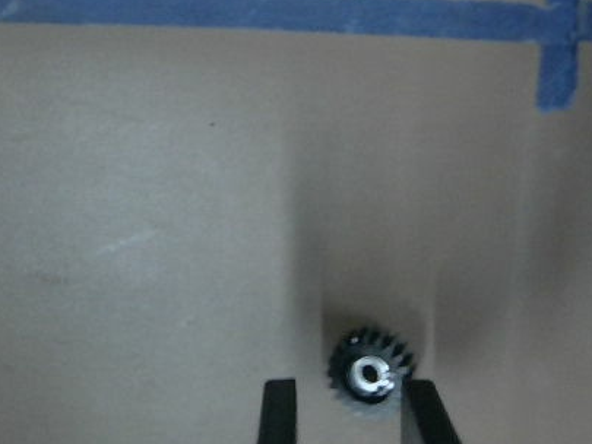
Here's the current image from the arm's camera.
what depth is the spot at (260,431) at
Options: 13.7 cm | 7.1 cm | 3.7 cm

13.7 cm

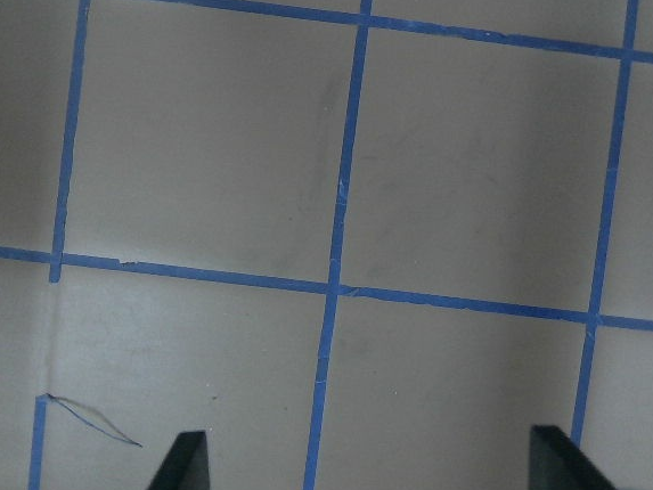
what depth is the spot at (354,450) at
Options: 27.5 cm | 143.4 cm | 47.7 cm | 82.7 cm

47.7 cm

